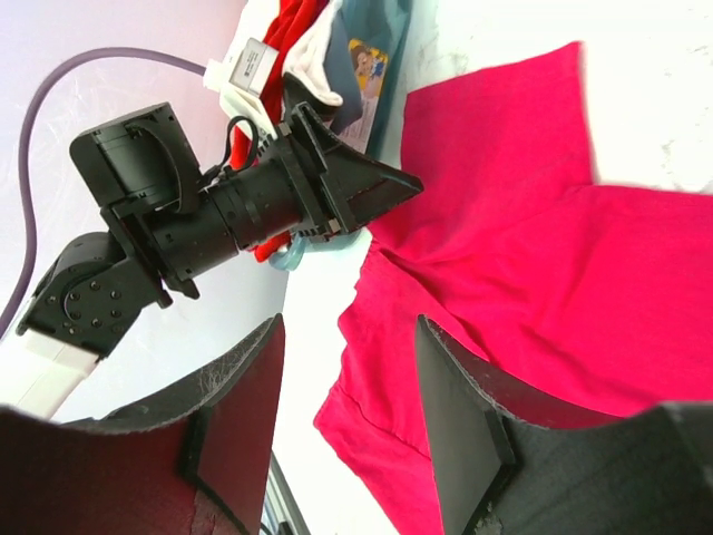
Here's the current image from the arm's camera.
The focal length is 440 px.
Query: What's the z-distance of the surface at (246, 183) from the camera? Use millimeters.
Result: It's 319 millimeters away.
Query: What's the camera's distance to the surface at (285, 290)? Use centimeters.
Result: 74.9 centimeters, roughly.
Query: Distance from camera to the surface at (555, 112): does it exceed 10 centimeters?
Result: yes
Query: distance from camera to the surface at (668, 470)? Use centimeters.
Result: Maybe 3.5 centimeters.
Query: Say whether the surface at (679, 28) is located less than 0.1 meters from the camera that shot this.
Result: no
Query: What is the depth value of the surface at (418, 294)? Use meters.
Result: Roughly 0.384 meters from the viewpoint.
